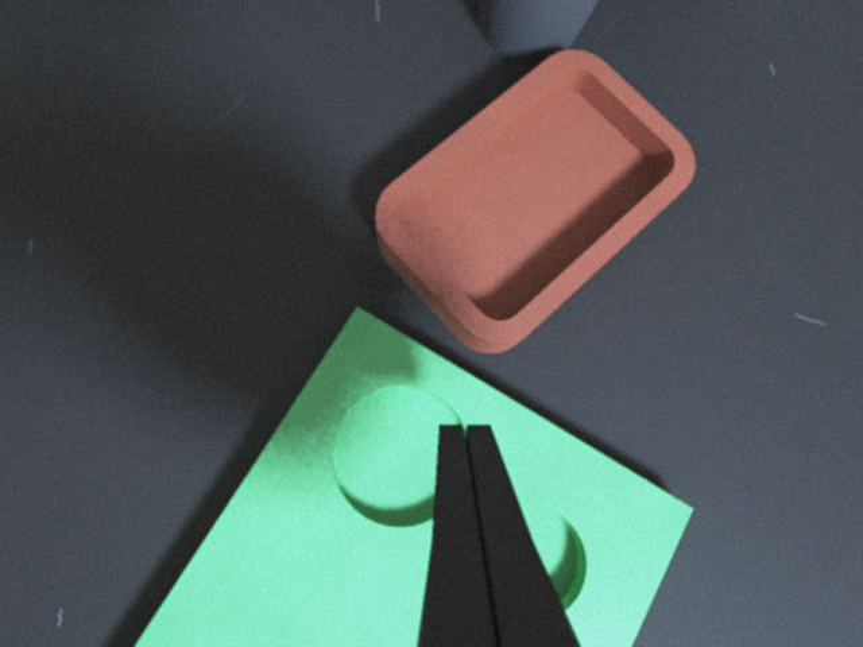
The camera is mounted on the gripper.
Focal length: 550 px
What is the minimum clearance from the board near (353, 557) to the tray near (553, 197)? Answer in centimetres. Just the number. 1
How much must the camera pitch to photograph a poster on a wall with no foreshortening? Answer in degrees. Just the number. 77
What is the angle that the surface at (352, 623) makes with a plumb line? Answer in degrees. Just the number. 90
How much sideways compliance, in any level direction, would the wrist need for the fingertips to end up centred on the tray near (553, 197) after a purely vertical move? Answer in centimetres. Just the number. 9
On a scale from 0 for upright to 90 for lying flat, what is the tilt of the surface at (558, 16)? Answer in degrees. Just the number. 4
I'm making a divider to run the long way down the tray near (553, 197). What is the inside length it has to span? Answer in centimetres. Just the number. 9
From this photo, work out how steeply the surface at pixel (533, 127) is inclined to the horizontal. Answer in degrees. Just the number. 0
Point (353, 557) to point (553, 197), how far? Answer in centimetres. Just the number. 14
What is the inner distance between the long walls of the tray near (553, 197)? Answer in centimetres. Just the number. 5
